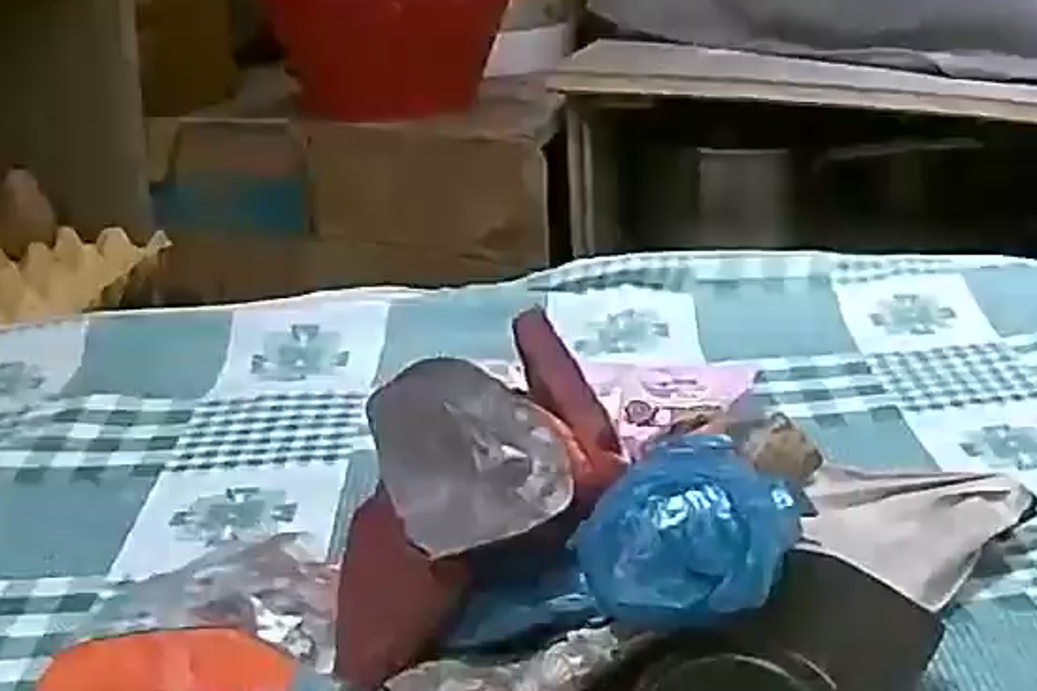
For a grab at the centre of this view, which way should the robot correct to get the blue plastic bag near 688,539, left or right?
Right.
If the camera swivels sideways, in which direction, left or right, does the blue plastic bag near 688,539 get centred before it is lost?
Right.
